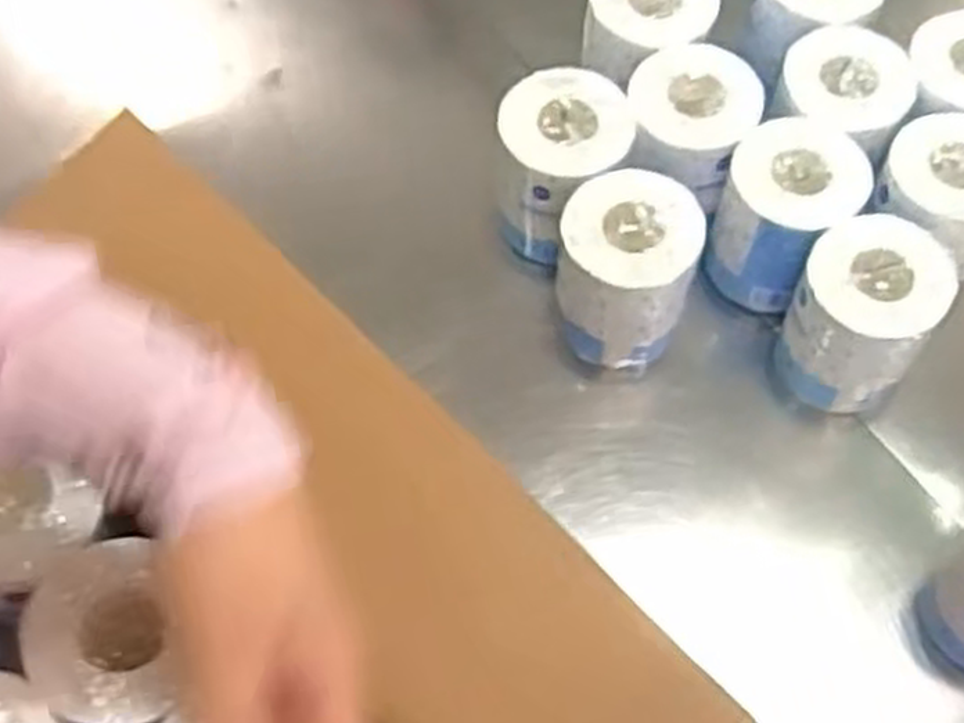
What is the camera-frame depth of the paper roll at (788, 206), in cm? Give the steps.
Opposite edges: (846, 134), (719, 298)
Physical span across the view ≈ 16.0 cm
Apparent span = √((846 − 719)² + (298 − 134)²) = 207 px
Focal length ≈ 1090 px
Distance from the camera = focal length × physical span ÷ apparent span = 1090 × 16.0 ÷ 207 = 84.3 cm
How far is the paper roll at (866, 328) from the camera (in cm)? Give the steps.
Opposite edges: (916, 225), (798, 405)
Physical span across the view ≈ 15.9 cm
Apparent span = √((916 − 798)² + (405 − 225)²) = 215 px
Distance from the camera = focal length × physical span ÷ apparent span = 1090 × 15.9 ÷ 215 = 80.6 cm
